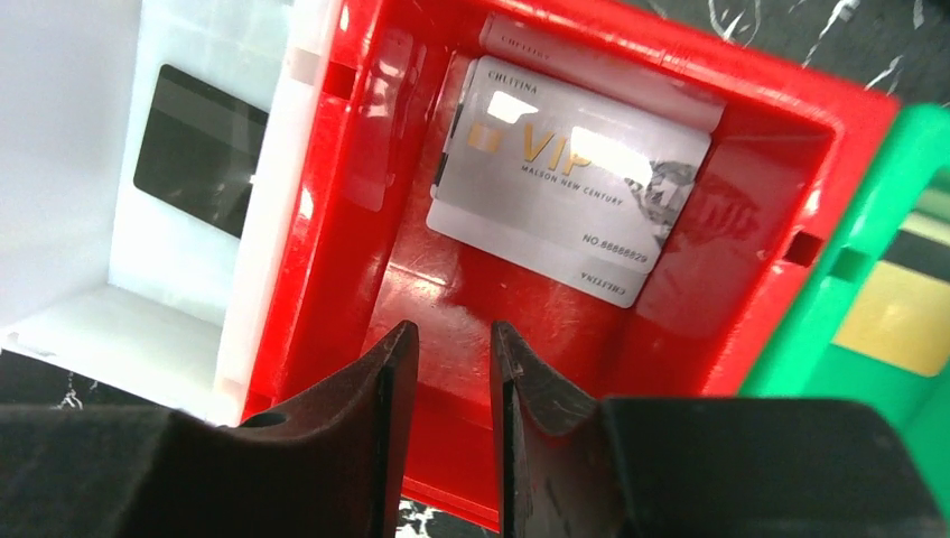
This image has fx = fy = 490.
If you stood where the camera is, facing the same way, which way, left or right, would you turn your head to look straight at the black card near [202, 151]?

left

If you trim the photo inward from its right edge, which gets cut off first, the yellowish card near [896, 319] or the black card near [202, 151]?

the yellowish card

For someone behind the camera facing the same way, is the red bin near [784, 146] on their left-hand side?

no

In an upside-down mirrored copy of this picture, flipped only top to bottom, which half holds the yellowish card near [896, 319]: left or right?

right

